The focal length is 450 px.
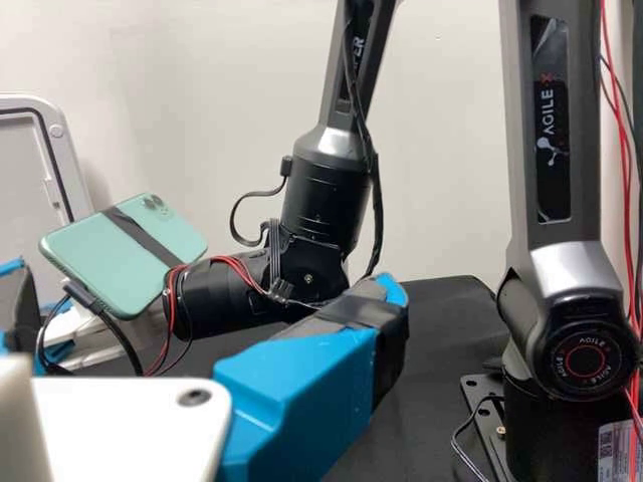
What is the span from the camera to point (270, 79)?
0.697 metres

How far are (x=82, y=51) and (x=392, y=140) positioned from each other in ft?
1.585

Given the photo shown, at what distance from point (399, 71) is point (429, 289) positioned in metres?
0.352

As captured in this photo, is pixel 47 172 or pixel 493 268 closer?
pixel 47 172

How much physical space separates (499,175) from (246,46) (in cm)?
45.9

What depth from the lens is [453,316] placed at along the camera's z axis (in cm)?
64.7

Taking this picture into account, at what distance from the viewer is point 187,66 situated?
68.3 centimetres

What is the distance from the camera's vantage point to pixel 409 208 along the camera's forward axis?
768mm

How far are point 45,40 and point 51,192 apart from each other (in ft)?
0.768

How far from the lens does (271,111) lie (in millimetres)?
712

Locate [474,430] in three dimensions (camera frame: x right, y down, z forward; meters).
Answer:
(0.149, 0.180, 0.436)

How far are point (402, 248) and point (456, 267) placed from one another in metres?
0.106

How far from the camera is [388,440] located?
43.9 cm

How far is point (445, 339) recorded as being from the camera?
59.2 cm

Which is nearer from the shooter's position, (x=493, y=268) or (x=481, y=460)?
(x=481, y=460)

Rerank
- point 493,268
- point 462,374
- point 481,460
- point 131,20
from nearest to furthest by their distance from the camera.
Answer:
point 481,460 < point 462,374 < point 131,20 < point 493,268

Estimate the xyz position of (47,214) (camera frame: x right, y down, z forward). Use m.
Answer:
(-0.362, -0.038, 0.609)

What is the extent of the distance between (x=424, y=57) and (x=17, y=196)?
607mm

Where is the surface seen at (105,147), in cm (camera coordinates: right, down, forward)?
(-33.3, -14.9, 70.9)

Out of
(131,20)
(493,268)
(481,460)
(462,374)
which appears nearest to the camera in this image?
(481,460)

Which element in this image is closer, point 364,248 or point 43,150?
point 43,150

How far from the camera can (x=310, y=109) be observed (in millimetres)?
717

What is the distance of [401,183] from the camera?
754 millimetres
